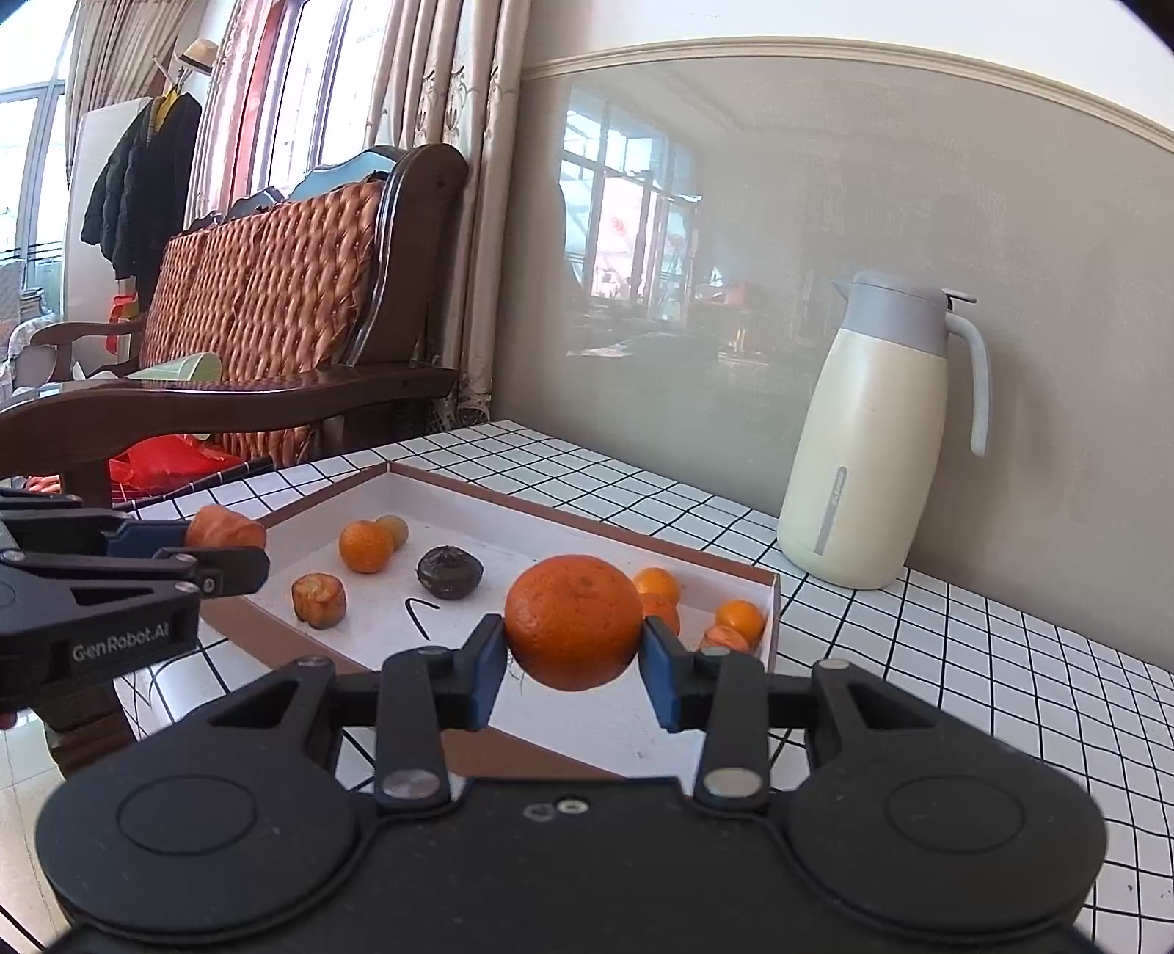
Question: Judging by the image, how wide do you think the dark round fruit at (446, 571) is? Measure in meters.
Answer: About 0.042 m.

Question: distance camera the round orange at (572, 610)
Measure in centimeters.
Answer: About 13.7 cm.

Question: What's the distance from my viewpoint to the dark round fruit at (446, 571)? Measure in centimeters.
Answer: I'd estimate 35.9 cm.

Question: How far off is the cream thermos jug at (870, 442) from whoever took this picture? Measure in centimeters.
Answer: Approximately 40.6 cm.

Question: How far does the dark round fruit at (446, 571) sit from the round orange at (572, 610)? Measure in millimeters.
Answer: Roughly 239 mm.

